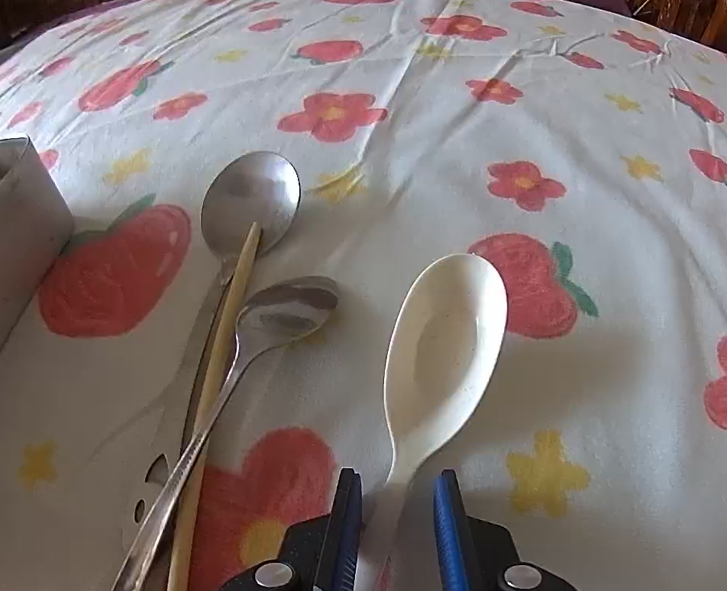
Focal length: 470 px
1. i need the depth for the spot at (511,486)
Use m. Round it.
approximately 0.12 meters
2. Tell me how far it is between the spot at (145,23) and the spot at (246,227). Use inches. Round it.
approximately 18 inches
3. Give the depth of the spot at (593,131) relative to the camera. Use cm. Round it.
approximately 23 centimeters
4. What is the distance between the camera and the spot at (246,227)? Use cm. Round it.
approximately 19 centimeters
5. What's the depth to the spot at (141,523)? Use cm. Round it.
approximately 12 centimeters
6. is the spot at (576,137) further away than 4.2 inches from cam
yep
